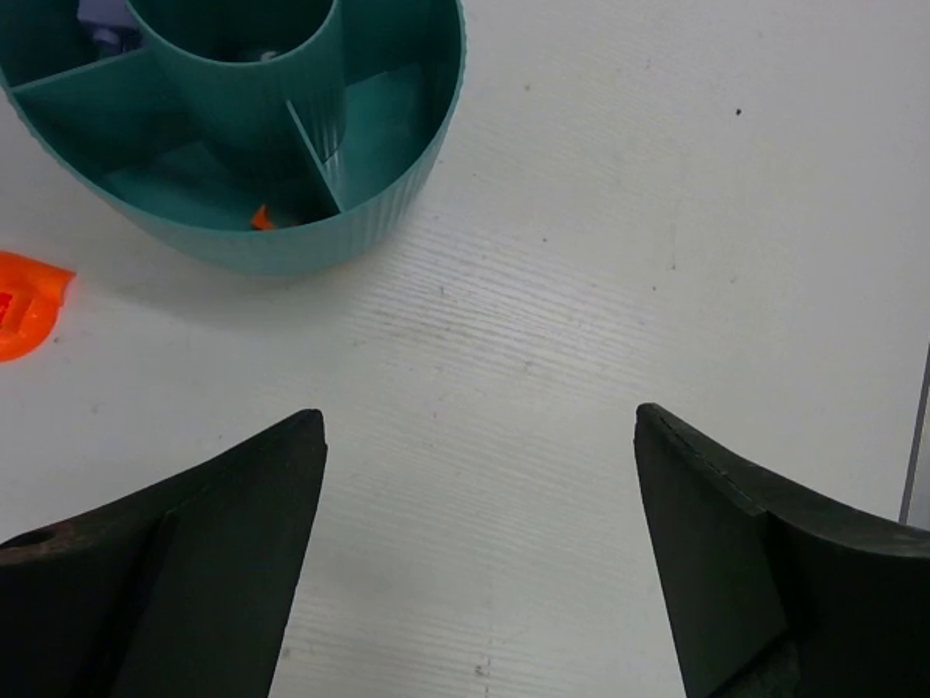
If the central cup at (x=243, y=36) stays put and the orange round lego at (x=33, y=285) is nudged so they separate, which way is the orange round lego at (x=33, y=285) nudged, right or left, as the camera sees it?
left
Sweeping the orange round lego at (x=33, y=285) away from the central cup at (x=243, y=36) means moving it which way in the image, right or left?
left
